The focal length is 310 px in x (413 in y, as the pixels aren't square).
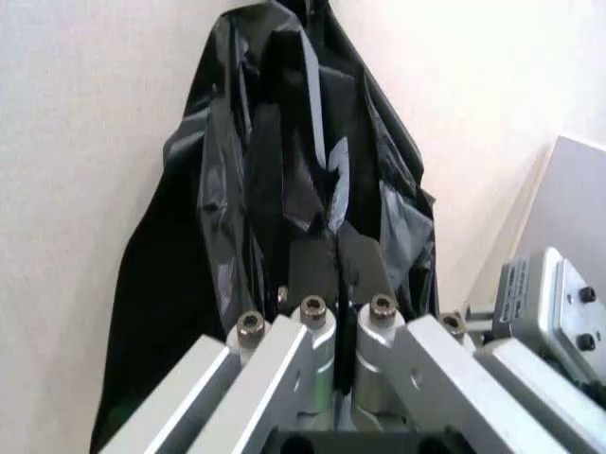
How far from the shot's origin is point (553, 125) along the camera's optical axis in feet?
1.978

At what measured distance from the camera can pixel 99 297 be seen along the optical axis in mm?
299

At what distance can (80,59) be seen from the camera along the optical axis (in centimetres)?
22.8

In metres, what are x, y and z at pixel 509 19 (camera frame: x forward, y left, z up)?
(0.443, -0.304, 0.231)

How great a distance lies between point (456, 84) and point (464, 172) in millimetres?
131

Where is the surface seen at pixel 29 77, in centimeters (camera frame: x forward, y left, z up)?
(21.8, 19.6, 8.3)

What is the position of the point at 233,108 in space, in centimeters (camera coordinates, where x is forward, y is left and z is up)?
(15.8, 3.5, 4.7)

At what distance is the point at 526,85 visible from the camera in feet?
1.699

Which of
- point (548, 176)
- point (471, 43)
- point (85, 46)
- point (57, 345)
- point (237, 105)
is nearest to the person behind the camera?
point (237, 105)

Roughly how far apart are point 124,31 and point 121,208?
114mm

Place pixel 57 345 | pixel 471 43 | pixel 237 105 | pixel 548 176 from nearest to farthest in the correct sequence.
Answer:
pixel 237 105 < pixel 57 345 < pixel 471 43 < pixel 548 176

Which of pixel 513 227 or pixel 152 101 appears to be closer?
pixel 152 101

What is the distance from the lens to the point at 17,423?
1.009 feet

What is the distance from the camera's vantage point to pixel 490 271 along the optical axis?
705 millimetres

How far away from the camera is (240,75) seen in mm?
159

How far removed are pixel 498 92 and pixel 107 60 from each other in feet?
1.762

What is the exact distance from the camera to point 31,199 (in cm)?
24.4

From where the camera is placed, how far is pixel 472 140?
0.503 m

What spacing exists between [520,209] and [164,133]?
0.716 meters

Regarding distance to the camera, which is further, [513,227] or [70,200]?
[513,227]

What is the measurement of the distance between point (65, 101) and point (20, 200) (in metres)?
0.072

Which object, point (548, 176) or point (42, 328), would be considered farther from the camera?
point (548, 176)

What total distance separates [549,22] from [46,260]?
2.339ft
